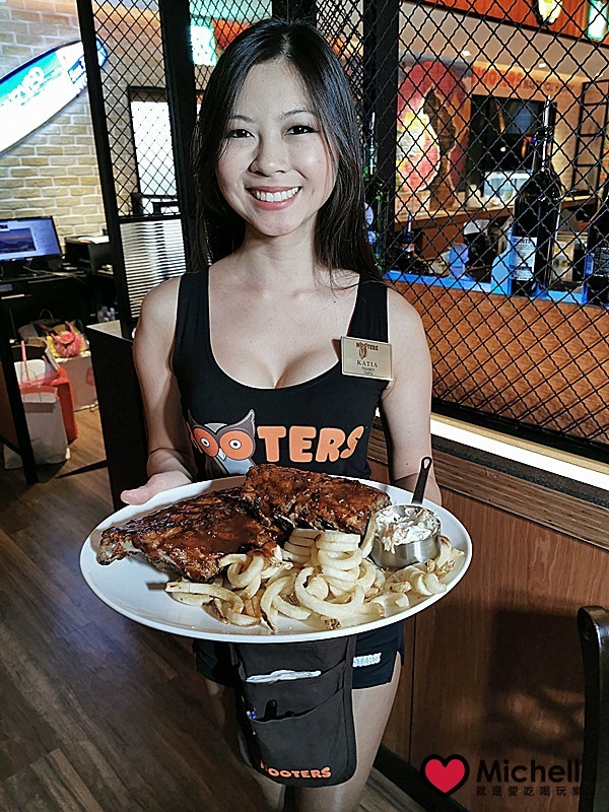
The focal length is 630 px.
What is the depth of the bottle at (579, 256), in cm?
277.0
